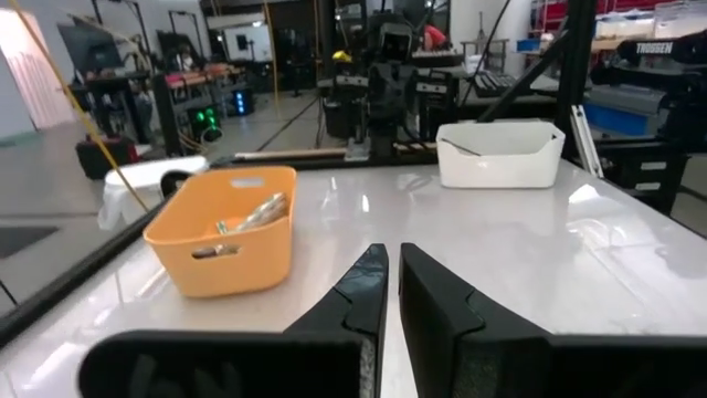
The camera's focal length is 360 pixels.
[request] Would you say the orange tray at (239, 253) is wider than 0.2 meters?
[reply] no
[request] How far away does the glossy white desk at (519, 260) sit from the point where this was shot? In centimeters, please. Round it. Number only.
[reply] 39
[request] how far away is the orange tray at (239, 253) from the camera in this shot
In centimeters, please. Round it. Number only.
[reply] 35
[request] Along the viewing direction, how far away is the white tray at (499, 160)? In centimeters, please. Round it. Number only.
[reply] 56
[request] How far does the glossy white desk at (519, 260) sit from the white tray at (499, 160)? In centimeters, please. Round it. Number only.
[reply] 21
